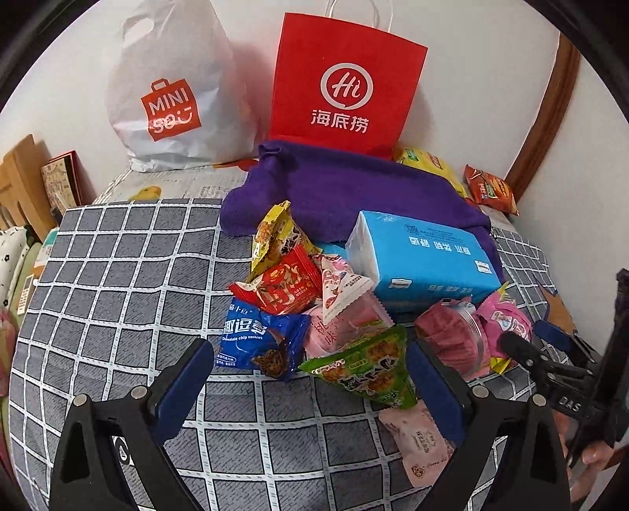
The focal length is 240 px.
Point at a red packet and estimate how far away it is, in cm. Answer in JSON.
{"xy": [287, 288], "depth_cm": 18.8}
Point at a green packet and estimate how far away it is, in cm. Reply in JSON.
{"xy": [370, 368], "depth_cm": 14.1}
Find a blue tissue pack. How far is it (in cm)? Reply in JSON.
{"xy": [418, 263], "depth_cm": 18.9}
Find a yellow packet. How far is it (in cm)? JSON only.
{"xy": [278, 235], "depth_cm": 19.2}
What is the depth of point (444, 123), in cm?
41.9
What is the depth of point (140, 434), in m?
0.043
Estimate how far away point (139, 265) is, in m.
0.206
